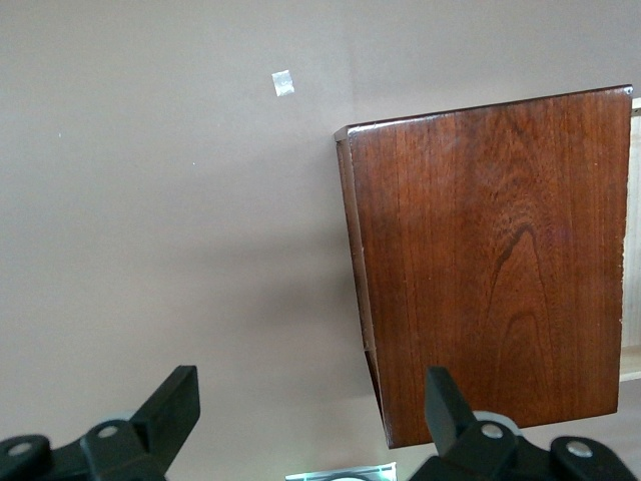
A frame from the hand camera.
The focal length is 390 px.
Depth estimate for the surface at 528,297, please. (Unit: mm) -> approx. 384 millimetres
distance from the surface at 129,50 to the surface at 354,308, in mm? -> approx. 475 millimetres
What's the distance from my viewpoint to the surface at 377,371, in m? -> approx. 0.401 metres
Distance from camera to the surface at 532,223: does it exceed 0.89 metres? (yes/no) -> no
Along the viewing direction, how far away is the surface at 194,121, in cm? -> approx. 53.0 centimetres
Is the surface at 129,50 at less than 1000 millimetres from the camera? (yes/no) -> yes
